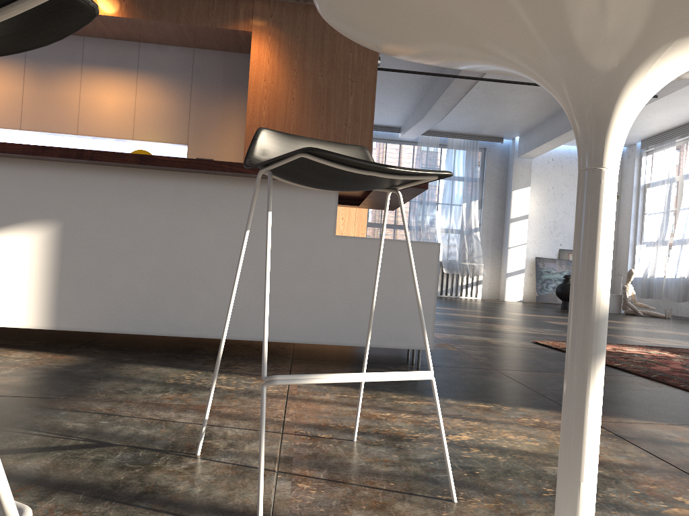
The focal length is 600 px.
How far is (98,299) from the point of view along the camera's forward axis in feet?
9.39

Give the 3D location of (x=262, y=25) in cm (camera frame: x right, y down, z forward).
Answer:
(-91, -207, 501)

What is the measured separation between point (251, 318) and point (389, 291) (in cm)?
70

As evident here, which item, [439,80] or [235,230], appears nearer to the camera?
[235,230]

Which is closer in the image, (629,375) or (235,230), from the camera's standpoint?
(235,230)

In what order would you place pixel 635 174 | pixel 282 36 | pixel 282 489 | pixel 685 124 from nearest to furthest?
pixel 282 489 < pixel 282 36 < pixel 685 124 < pixel 635 174

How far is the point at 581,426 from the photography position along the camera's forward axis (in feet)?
2.58

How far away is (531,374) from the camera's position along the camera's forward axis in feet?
10.4

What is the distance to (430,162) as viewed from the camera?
47.4 ft

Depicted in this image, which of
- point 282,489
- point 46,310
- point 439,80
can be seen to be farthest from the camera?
point 439,80

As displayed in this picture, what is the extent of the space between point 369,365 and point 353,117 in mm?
2685

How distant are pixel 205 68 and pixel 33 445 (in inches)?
184

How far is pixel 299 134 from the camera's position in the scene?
505 centimetres

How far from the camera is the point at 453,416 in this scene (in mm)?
2086

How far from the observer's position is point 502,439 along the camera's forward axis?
184cm

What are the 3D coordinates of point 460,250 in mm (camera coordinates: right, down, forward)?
(2147, -492, 14110)

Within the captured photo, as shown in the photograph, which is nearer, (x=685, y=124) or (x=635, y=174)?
(x=685, y=124)

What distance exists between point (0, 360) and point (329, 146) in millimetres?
1911

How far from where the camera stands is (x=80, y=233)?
2.85m

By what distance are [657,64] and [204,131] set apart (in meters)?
5.23

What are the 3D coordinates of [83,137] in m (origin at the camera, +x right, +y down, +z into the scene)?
(-2.62, -1.23, 5.46)

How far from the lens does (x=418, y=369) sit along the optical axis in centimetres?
309

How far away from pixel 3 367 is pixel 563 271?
45.8 ft
